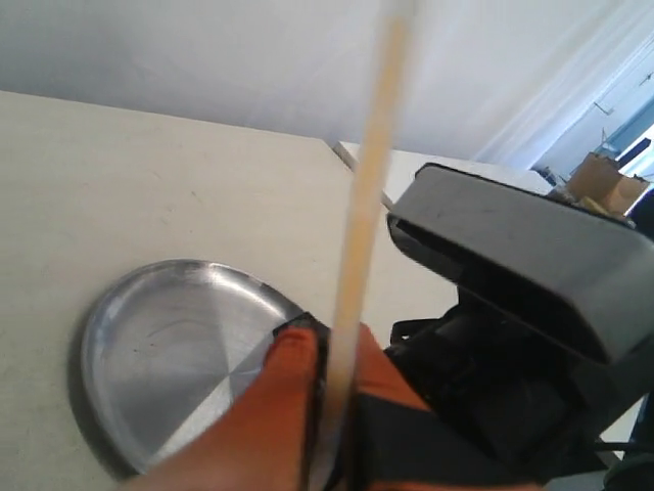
The point at 369,420 and the point at 535,258: which is further from the camera?
=> The point at 535,258 is further away.
Between the point at 460,427 and the point at 373,368, which is nearer the lens?
=> It's the point at 373,368.
How far does the silver plate at 175,349 lie from the point of view of this shot?
=> Its depth is about 44.5 centimetres.
